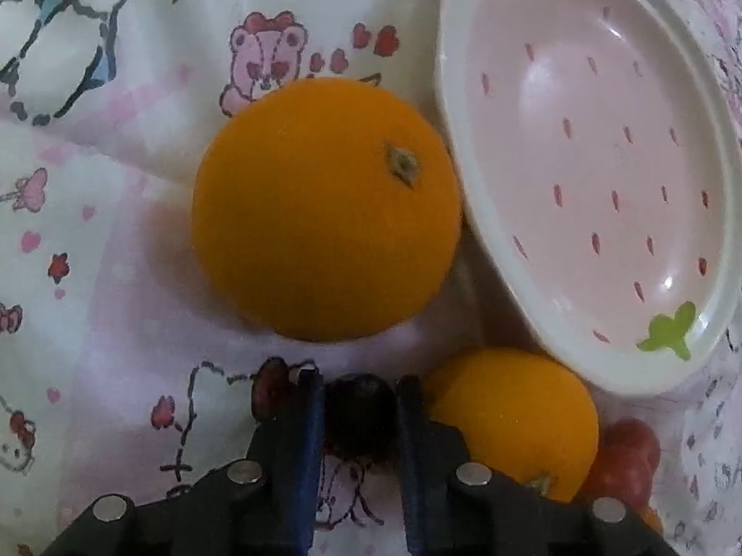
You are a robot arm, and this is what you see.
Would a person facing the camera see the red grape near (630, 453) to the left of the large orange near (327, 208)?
yes
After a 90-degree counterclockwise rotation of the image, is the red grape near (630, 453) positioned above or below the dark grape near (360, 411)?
above
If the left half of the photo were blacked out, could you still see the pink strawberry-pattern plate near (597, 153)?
yes
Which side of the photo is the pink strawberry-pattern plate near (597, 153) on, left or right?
right
